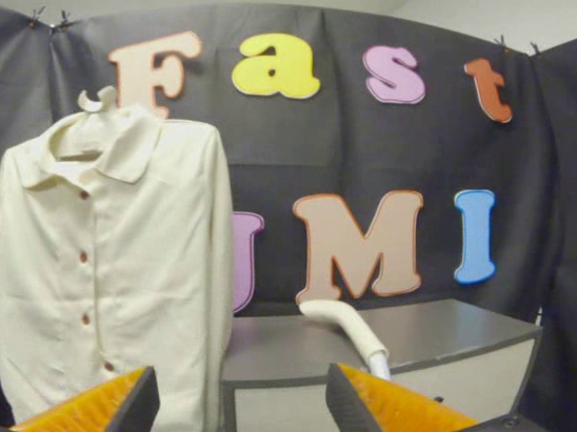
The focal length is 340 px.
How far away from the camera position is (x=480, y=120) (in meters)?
1.017

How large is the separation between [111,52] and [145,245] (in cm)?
78.8

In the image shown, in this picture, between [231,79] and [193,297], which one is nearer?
[193,297]

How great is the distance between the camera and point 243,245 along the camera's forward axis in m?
0.851

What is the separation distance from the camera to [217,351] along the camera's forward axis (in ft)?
1.572

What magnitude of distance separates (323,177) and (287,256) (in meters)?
0.256

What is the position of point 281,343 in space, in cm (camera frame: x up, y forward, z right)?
(-25.5, 56.7, -0.8)

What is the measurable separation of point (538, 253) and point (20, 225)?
145.1cm

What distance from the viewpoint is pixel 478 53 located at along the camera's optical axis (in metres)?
1.073

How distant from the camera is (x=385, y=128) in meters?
0.947

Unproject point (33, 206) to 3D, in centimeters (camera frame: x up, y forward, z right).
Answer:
(2.4, 45.3, -41.4)

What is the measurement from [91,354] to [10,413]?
44.9cm

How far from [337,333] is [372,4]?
2.405 meters

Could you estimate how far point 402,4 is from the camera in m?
1.914

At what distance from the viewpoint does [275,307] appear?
865mm

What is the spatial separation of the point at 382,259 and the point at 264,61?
71.8cm

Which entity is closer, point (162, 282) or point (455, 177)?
point (162, 282)

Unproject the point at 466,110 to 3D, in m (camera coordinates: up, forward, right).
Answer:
(0.412, 1.011, 0.612)

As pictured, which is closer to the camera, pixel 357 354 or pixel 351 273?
pixel 357 354

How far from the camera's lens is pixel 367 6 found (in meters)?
1.937

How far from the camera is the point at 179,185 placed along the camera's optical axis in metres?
0.485
